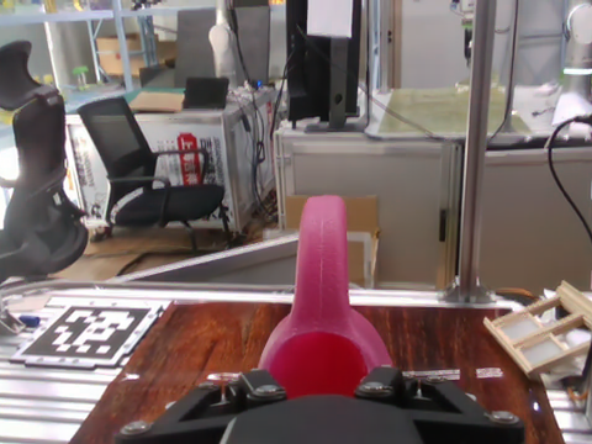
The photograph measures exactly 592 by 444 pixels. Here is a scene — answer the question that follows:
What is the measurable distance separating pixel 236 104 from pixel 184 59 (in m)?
0.677

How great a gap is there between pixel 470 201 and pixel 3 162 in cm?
338.2

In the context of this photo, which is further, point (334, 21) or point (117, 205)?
point (117, 205)

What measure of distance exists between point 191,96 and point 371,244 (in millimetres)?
1870

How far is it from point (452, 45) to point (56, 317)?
3706 millimetres

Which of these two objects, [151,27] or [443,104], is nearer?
[443,104]

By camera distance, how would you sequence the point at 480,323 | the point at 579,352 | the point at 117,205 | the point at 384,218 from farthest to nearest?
1. the point at 117,205
2. the point at 384,218
3. the point at 480,323
4. the point at 579,352

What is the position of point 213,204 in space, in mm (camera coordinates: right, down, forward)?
(-440, -96, 3028)

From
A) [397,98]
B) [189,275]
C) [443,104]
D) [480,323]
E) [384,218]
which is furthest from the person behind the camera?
[397,98]

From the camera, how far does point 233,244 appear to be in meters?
3.535

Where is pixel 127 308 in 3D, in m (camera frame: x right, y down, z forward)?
(-0.299, 0.155, 1.020)

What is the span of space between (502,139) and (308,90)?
0.842 metres

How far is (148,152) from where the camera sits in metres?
3.267

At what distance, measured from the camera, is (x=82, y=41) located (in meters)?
4.412

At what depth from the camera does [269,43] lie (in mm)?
4004

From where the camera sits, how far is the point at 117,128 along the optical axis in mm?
3152

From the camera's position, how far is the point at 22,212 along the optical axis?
219.1 cm

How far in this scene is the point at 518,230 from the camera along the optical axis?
2137 millimetres

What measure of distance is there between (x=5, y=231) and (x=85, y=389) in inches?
64.21

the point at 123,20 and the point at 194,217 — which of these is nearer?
the point at 194,217

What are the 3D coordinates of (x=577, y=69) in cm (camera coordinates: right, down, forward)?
(123.7, -66.9, 238.4)

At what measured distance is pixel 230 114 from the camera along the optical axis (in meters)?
3.493

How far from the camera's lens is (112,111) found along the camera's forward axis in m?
3.131
